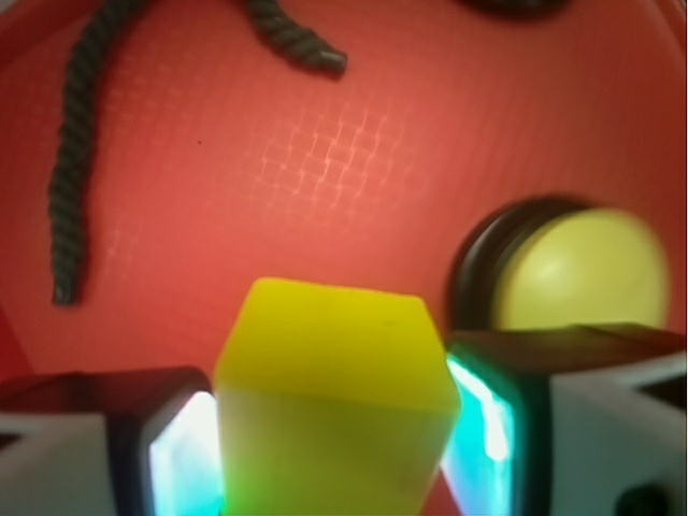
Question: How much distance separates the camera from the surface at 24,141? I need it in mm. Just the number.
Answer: 156

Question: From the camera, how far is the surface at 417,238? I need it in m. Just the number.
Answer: 0.168

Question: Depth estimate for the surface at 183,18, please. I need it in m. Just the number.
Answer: 0.158

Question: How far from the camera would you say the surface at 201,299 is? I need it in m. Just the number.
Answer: 0.165

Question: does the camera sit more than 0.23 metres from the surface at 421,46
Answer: no

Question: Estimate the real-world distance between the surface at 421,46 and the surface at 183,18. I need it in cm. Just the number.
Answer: 11.4

